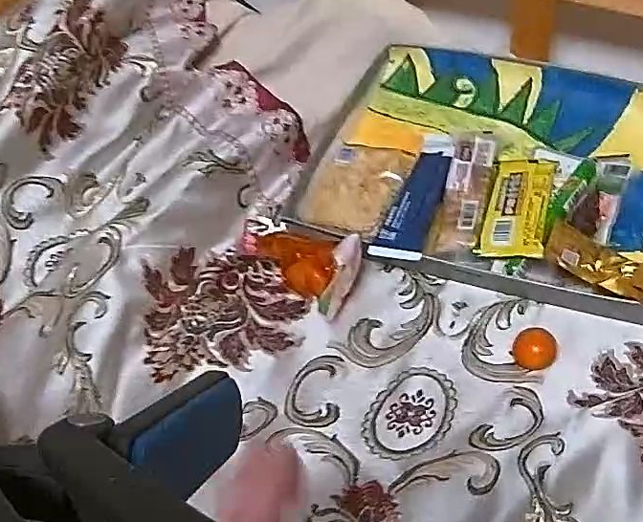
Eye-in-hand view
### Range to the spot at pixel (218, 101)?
69.5 cm

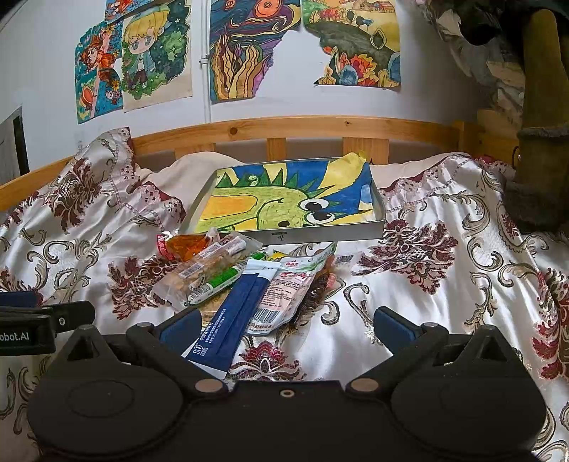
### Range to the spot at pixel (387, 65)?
54.5 cm

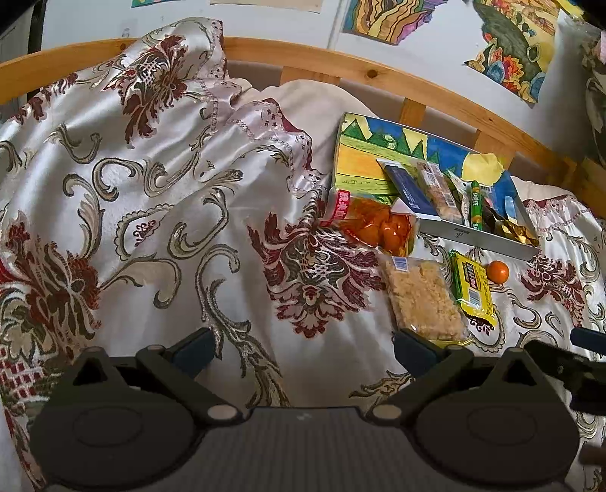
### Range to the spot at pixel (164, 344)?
14.6 cm

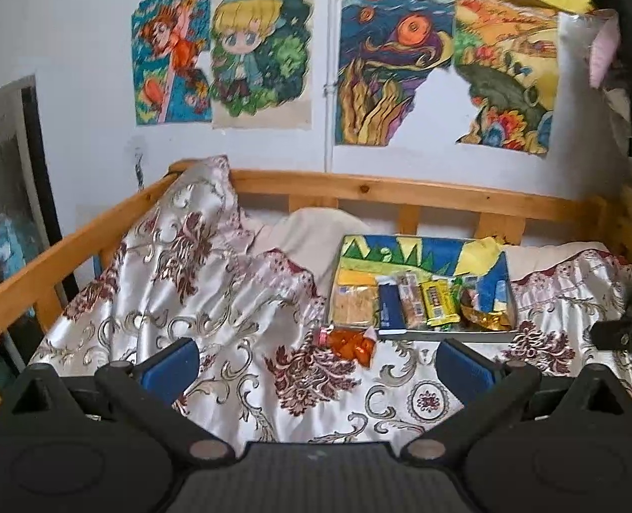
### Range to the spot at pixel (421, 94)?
74.0 cm

